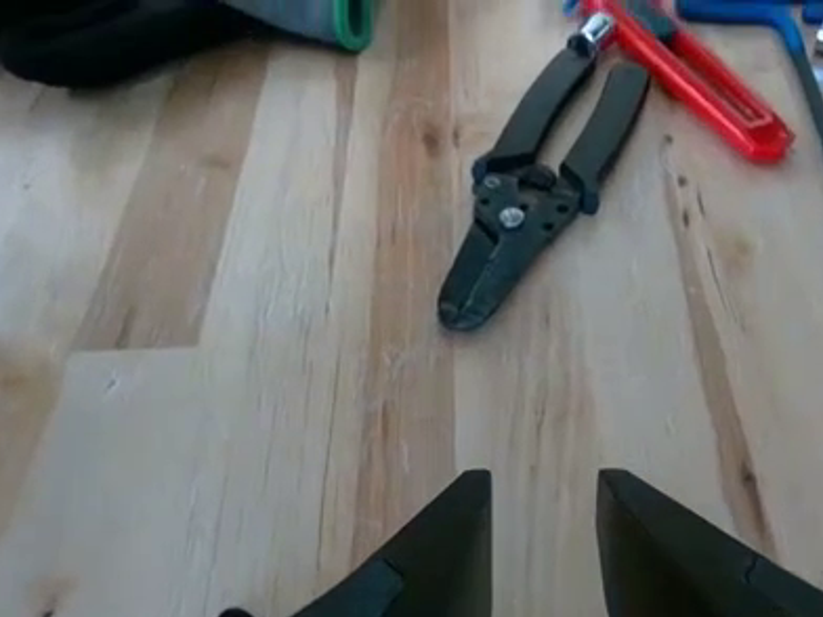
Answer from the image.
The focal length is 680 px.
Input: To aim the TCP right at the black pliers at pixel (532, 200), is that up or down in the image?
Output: up
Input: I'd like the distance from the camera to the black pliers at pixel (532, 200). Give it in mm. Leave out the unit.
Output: 257
